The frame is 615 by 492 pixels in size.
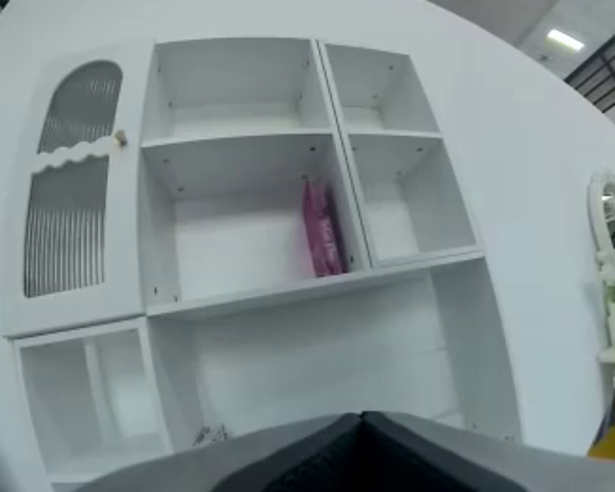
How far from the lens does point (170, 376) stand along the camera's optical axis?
1.592 ft

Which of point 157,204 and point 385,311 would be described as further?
point 385,311

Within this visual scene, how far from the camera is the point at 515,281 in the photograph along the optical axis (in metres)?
0.83

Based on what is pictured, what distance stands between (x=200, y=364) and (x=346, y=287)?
44.1cm

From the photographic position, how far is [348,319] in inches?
30.16

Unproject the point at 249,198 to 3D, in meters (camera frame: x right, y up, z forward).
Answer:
(-0.159, 0.130, 0.795)

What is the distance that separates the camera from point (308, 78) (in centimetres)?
74.8

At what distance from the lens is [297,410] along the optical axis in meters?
0.69

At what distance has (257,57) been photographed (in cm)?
72.2

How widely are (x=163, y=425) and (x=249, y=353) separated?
0.34 m

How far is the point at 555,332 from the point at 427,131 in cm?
88.8

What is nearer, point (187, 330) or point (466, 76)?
point (187, 330)

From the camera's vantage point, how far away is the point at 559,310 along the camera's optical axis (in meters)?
0.82

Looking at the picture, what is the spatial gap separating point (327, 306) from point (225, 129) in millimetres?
607

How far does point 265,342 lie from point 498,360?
0.59 m

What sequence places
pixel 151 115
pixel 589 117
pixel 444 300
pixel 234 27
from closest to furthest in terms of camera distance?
pixel 151 115 < pixel 444 300 < pixel 234 27 < pixel 589 117

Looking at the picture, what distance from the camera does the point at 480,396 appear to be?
0.60 metres

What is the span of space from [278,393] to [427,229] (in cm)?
61.7

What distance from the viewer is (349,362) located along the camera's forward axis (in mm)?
732

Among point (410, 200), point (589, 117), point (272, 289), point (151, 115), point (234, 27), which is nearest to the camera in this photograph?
point (272, 289)

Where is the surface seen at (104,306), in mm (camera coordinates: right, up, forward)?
(-340, -91, 434)

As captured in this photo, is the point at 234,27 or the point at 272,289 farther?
the point at 234,27

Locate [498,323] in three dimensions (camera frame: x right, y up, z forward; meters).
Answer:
(0.431, -0.172, 0.536)
